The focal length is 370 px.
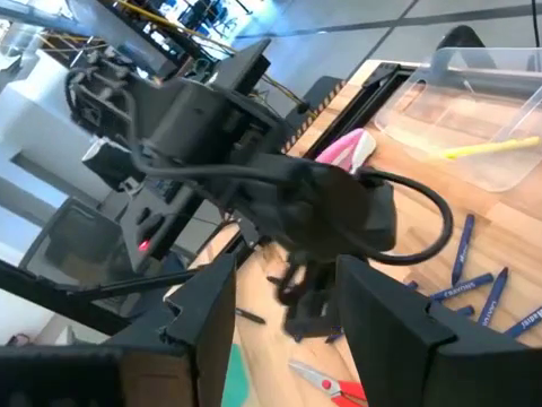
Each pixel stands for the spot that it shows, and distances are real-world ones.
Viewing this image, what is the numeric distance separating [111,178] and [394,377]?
12.693 ft

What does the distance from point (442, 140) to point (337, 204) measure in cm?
36.1

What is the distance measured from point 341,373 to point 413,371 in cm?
40.6

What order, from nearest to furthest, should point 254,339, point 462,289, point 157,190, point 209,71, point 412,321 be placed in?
point 412,321 → point 462,289 → point 254,339 → point 157,190 → point 209,71

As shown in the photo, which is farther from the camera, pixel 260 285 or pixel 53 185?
pixel 53 185

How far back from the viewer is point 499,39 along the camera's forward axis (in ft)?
5.949

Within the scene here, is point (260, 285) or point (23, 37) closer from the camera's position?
point (260, 285)

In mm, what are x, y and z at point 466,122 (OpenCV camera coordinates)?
(269, -111, 514)

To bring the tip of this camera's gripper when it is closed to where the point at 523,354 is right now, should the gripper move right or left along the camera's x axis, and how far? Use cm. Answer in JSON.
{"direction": "right", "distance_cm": 2.5}

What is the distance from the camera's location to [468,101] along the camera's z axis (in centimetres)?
53.6

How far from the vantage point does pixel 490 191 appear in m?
0.430

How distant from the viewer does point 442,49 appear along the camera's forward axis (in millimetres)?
542

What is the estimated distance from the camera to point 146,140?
27.4 cm

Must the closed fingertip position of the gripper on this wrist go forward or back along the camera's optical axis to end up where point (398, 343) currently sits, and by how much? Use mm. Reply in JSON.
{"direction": "back", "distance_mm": 37}

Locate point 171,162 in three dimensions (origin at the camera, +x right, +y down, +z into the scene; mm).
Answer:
(-74, -30, 267)

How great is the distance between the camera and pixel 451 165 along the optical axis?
49.4 cm

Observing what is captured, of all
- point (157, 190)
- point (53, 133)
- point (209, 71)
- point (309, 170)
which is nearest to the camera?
point (309, 170)

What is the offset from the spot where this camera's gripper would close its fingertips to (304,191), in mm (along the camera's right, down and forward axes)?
(15, -27, 121)

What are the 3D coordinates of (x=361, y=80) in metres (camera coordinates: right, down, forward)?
(0.194, -0.263, 0.796)

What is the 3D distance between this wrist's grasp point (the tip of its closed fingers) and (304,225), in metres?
0.128

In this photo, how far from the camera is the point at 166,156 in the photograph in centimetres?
26.3

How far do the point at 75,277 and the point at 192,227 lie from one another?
110.0 cm

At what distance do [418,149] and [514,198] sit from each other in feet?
0.569

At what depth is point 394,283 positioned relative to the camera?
0.279 ft

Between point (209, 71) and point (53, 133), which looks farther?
point (53, 133)

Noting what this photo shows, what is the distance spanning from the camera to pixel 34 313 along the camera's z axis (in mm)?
4053

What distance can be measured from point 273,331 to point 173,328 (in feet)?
1.723
